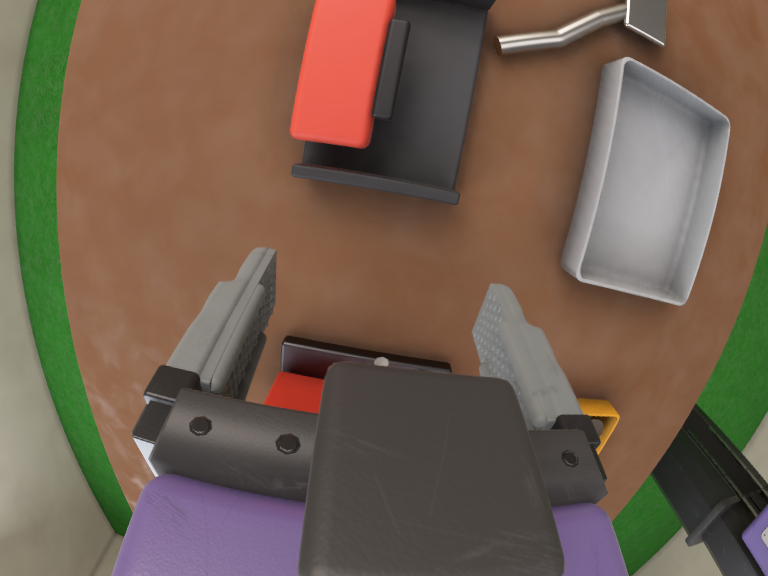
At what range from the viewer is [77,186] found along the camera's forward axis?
0.234m

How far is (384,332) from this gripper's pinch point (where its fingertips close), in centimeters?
11.8

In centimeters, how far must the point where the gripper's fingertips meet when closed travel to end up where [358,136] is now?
8.9

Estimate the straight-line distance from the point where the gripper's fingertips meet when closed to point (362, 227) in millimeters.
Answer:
98

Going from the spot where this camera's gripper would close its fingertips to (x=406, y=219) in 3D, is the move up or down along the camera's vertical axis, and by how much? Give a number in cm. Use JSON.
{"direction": "up", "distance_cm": 4.8}

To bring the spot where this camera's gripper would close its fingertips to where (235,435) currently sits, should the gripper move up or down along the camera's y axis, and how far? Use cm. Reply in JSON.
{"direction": "down", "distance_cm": 2.6}

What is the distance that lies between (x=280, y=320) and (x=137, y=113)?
0.201 m

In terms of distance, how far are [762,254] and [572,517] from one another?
6.271ft

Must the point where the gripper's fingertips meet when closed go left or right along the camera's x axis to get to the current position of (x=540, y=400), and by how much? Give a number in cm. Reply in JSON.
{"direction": "right", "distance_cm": 4.8}

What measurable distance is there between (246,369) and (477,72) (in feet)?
0.699

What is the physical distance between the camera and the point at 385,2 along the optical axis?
0.158 meters

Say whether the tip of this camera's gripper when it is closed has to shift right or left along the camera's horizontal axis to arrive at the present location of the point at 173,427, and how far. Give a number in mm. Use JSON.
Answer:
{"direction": "left", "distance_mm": 39}

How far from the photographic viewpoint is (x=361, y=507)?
0.117ft

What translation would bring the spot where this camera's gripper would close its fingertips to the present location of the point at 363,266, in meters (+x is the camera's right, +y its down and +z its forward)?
(-0.013, -0.017, 0.097)

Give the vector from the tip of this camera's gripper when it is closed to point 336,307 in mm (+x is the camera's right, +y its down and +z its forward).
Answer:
(-33, 12, 108)

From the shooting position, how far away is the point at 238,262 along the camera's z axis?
256 millimetres

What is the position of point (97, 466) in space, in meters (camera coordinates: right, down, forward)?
(-1.695, 1.056, 1.528)

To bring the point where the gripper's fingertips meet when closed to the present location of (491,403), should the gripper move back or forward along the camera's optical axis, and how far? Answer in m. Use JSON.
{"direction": "back", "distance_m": 0.106}

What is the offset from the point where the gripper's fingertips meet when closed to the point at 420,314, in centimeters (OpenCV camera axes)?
(2.8, 1.7, 10.8)

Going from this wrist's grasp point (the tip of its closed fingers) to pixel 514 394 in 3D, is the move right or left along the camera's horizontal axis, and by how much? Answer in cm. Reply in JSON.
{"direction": "right", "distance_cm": 2.2}
